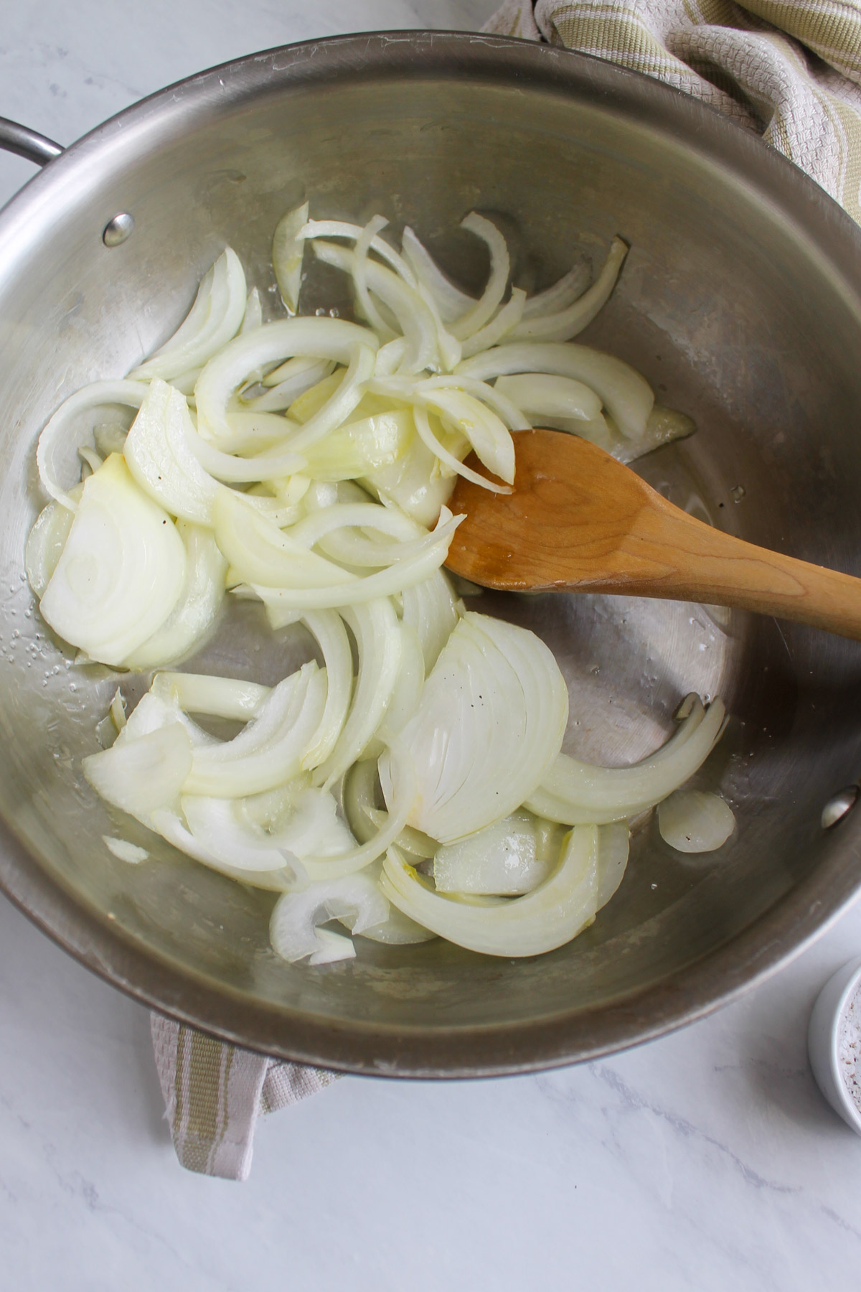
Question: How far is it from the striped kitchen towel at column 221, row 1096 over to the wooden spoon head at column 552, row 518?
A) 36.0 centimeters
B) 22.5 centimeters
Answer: B

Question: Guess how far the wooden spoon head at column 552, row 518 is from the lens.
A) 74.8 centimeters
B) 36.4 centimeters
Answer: B

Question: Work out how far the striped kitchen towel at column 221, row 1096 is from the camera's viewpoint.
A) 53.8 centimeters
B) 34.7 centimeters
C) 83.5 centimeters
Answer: B

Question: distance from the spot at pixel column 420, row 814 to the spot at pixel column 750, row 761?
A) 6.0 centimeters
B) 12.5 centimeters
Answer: B

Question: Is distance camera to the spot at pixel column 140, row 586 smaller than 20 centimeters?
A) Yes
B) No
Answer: B

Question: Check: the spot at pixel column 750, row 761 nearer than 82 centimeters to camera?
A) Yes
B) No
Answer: A

